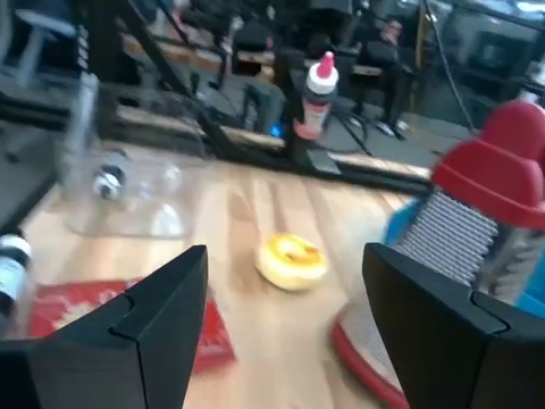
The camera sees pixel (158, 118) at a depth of 632 millimetres.
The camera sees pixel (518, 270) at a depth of 266 millimetres.
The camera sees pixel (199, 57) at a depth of 1584 millimetres.
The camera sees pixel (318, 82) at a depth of 382 millimetres.
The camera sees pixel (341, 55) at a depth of 414 millimetres.
